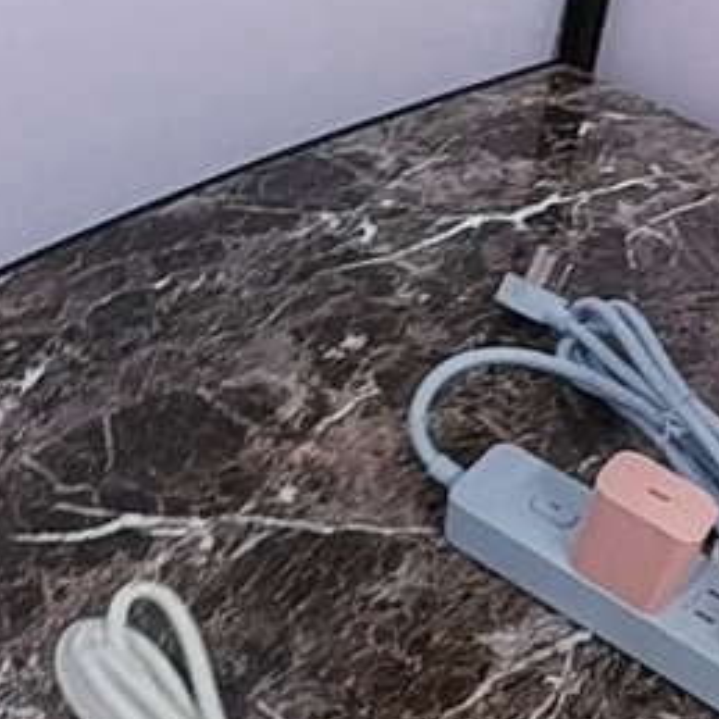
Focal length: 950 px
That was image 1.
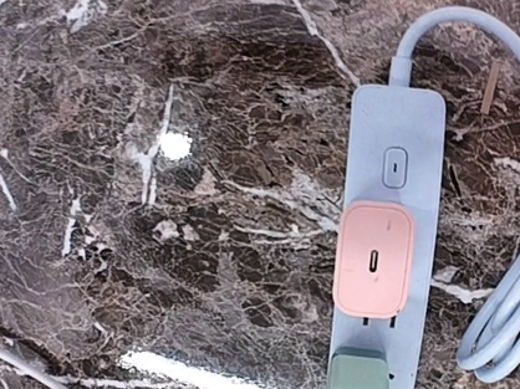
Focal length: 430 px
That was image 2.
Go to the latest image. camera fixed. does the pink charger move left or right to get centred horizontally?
left
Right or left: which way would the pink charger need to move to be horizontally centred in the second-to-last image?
left
